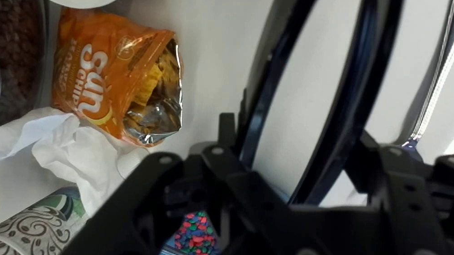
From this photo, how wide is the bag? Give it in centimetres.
approx. 12.3 centimetres
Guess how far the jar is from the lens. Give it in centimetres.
approx. 28.2 centimetres
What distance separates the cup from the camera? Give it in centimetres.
approx. 33.8 centimetres
